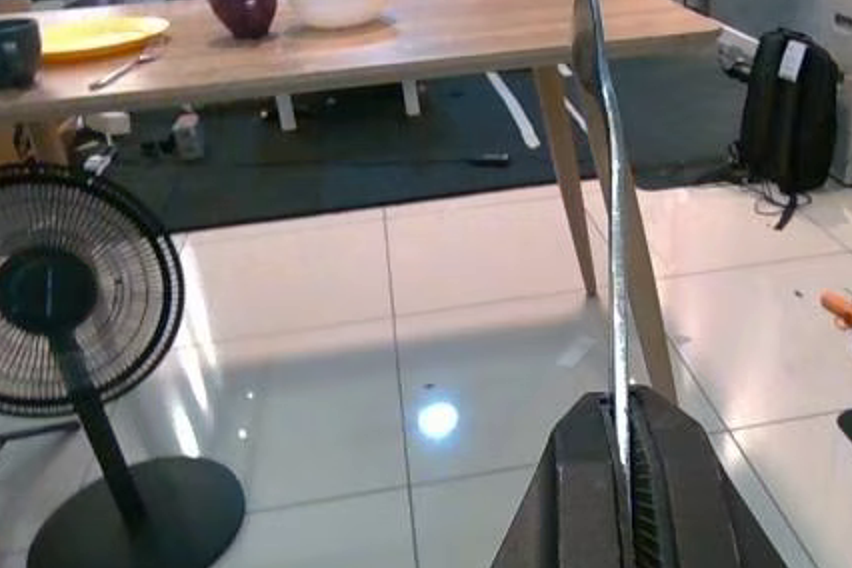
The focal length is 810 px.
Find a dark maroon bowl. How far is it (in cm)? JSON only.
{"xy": [245, 5], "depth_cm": 98.9}
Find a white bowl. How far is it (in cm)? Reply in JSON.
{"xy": [339, 1], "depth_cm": 100.2}
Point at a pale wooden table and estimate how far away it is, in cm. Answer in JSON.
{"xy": [483, 25], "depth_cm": 99.2}
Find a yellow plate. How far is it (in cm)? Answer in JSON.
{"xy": [103, 35], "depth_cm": 101.7}
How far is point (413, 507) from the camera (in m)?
1.213
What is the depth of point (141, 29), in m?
1.043
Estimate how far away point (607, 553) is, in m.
0.075
